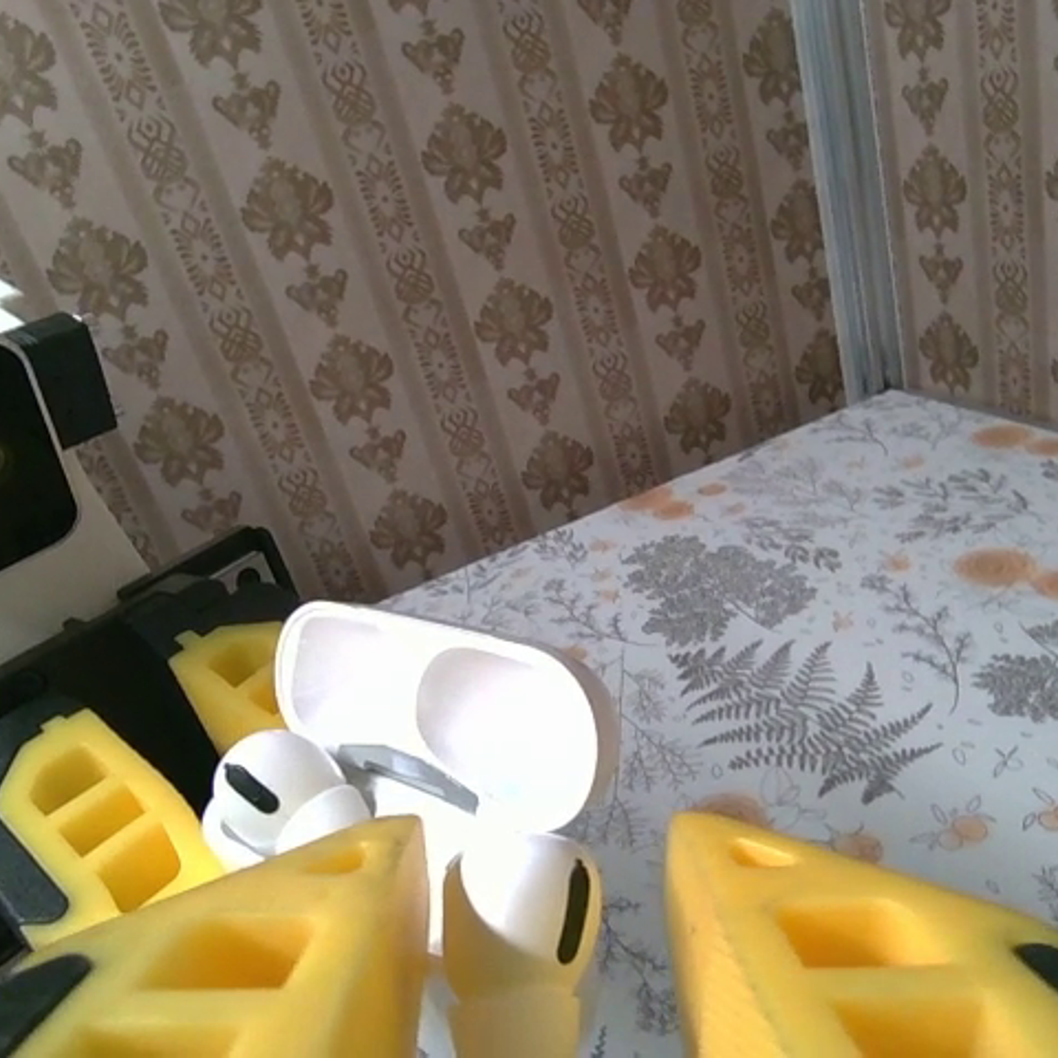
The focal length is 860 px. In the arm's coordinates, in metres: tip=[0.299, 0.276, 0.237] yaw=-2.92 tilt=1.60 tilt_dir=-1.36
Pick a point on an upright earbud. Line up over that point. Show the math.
Upright earbud: at (514, 915)
Where the gripper would land: (548, 856)
Offset right in the picture ≈ -0.003 m
Offset up in the picture ≈ -0.006 m
Picture right, in the arm's axes = (cos(yaw), sin(yaw)) = (cos(-2.92), sin(-2.92)) = (-0.976, -0.220)
Picture up, in the arm's axes = (-sin(yaw), cos(yaw)) = (0.220, -0.976)
Move = offset right × picture right + offset up × picture up = -0.003 × (-0.976, -0.220) + (-0.006) × (0.220, -0.976) = (0.002, 0.007) m
Goal = tip + move = (0.299, 0.276) + (0.002, 0.007) = (0.301, 0.283) m
Length of the move = √(0.002² + 0.007²) = 0.007 m
Lined up before the move (within 0.02 m)? 0.007 < 0.02, so yes
